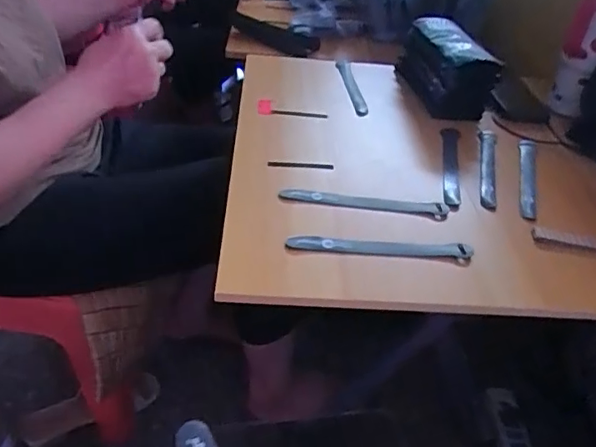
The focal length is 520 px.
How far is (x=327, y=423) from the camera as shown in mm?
834

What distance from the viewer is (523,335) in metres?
1.096

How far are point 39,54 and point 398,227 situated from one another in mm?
604

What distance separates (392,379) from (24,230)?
61.3cm

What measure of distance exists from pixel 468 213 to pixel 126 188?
0.446 metres

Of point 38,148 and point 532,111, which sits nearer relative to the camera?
point 38,148

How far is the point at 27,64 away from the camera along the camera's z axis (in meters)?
0.767

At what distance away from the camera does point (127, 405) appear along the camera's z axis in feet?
3.190

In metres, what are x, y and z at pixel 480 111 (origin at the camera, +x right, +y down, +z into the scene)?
(0.314, -0.193, 0.899)

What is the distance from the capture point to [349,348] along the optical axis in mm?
884

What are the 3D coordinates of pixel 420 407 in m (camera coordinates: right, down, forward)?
(0.211, 0.316, 0.898)

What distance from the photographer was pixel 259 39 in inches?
49.88

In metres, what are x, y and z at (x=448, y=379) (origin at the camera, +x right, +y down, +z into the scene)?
(0.257, 0.266, 0.894)

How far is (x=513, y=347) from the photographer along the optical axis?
43.47 inches

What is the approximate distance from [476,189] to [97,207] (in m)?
0.503

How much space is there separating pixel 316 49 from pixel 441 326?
2.450 ft

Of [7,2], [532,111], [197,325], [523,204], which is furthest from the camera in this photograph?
[197,325]

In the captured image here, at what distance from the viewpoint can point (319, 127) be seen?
80.0 centimetres

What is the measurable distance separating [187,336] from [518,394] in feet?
2.220

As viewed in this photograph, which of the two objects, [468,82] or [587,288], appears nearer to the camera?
[587,288]

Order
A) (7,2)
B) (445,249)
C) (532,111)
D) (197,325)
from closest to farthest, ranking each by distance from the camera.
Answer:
(445,249), (7,2), (532,111), (197,325)

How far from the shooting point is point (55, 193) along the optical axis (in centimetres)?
68.0

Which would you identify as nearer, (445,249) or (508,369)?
(445,249)
